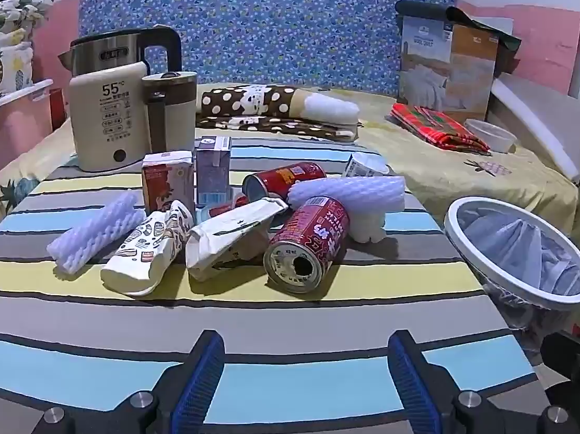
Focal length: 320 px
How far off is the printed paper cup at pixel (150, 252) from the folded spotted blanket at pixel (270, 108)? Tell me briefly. Around 71.9 centimetres.
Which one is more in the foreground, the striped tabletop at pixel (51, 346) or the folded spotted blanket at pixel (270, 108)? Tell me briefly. Going with the striped tabletop.
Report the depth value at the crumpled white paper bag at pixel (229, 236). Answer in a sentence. It's roughly 23.9 centimetres from the lens.
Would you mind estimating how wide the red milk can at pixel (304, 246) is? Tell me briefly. Somewhere near 4.6 centimetres.
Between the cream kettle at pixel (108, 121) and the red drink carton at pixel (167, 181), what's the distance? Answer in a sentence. They're about 22.0 centimetres apart.
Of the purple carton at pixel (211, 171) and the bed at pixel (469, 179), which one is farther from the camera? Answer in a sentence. It would be the bed.
